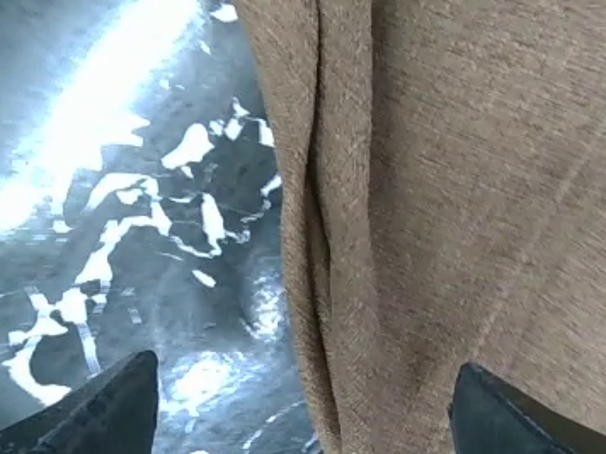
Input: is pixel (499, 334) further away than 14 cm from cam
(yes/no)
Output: yes
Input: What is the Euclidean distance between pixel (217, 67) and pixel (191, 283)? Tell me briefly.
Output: About 5.9 cm.
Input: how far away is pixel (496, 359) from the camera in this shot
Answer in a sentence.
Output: That's 17.7 cm.
